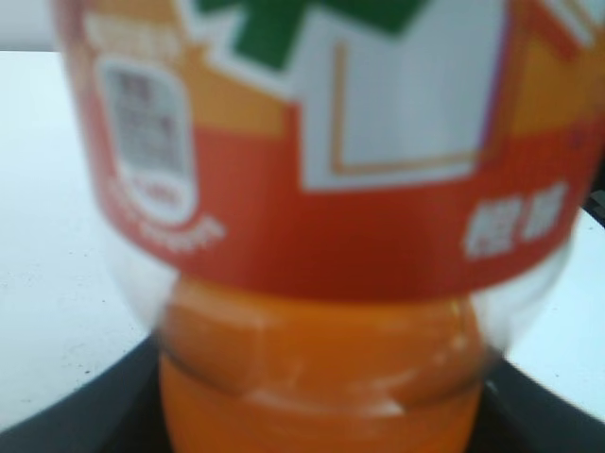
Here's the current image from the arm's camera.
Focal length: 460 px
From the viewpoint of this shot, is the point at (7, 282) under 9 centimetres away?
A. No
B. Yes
A
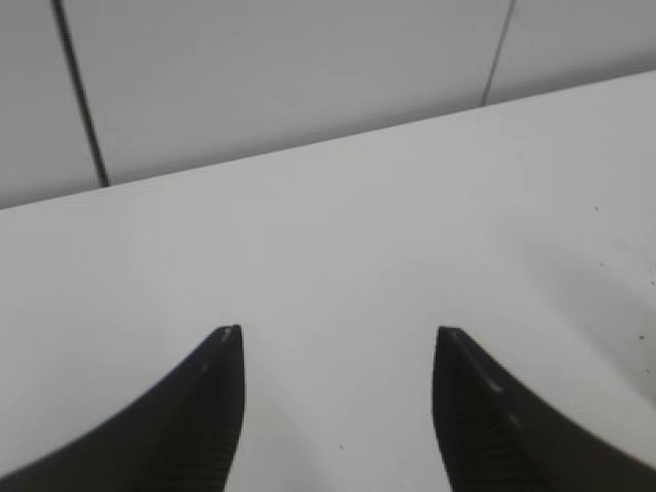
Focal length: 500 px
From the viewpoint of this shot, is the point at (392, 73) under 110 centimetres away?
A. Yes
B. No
A
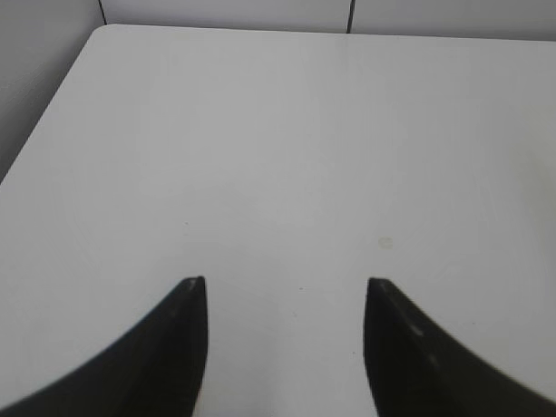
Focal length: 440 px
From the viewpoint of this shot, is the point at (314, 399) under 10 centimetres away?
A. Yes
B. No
B
